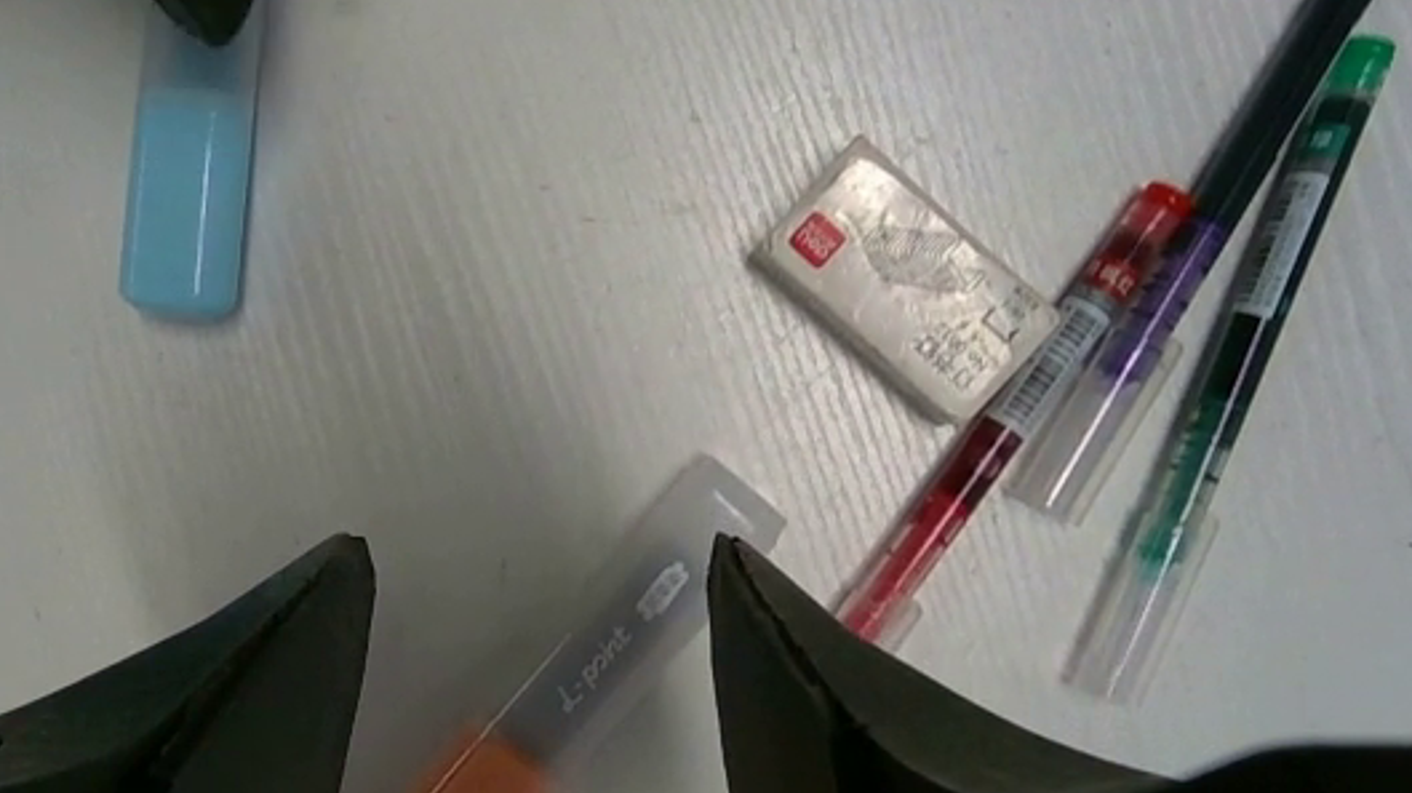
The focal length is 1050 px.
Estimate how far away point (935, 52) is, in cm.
21.6
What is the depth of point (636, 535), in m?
0.224
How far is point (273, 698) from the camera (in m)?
0.103
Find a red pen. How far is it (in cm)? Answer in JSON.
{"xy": [882, 610], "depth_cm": 21.6}
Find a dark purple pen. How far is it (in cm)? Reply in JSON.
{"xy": [1071, 457], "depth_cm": 21.4}
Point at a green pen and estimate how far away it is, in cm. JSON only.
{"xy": [1173, 530], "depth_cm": 21.2}
